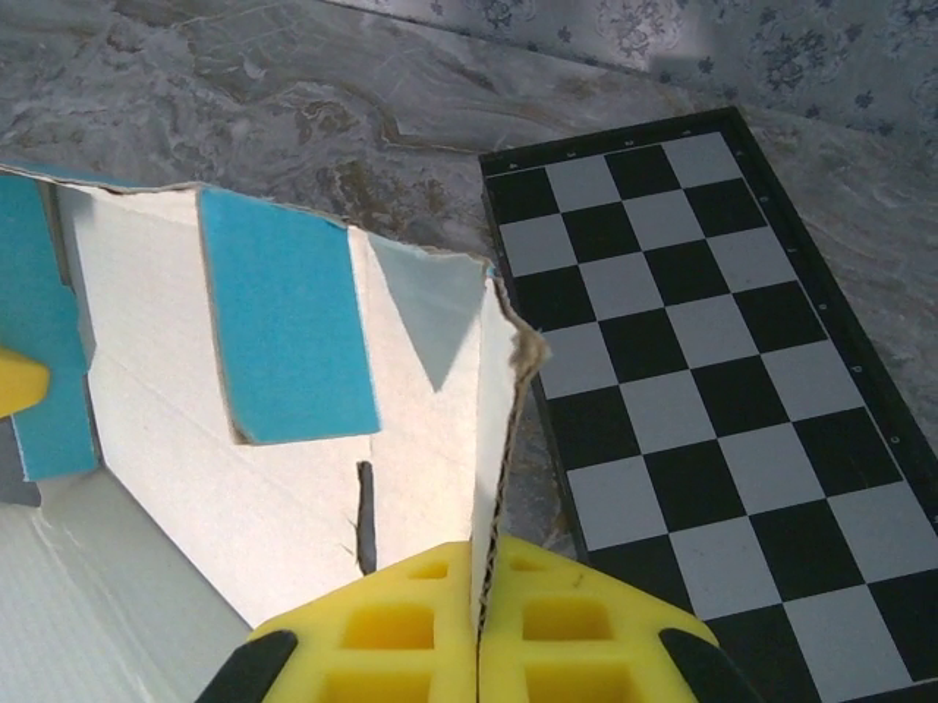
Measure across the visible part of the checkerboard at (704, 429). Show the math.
True span: about 18.1 cm
Endpoints: (559, 468), (889, 380)
Apparent span = sqrt((889 - 559)^2 + (468 - 380)^2) = 342 px
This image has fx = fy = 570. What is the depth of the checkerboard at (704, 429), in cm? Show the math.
Depth = focal length * true span / apparent span = 570 * 18.1 / 342 = 30.2 cm
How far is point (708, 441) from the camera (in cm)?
29.1
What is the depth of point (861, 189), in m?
0.401
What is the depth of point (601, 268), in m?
0.340
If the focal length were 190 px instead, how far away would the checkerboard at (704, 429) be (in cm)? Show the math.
Depth = focal length * true span / apparent span = 190 * 18.1 / 342 = 10.1 cm
